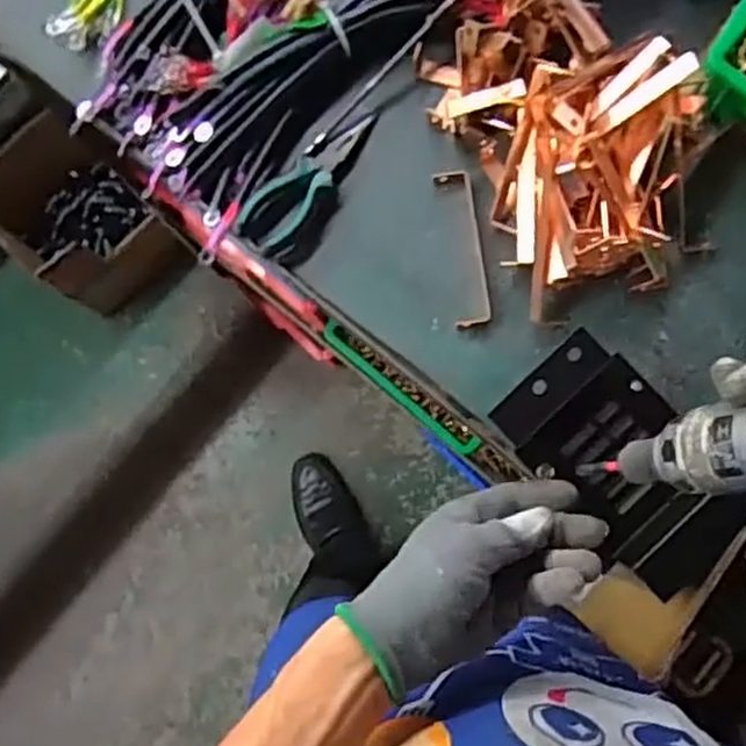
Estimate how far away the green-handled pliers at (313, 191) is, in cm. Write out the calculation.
Edges: (370, 113), (286, 266)
Actual span across the view: about 14.8 cm
Span in the image = sqrt((370 - 286)^2 + (266 - 113)^2) = 175 px
Focal length: about 830 px
Depth = focal length * actual span / span in the image = 830 * 14.8 / 175 = 70.2 cm
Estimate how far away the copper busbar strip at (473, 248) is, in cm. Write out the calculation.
Edges: (451, 170), (475, 327)
Actual span across the view: about 13.4 cm
Span in the image = sqrt((475 - 451)^2 + (327 - 170)^2) = 159 px
Depth = focal length * actual span / span in the image = 830 * 13.4 / 159 = 69.9 cm
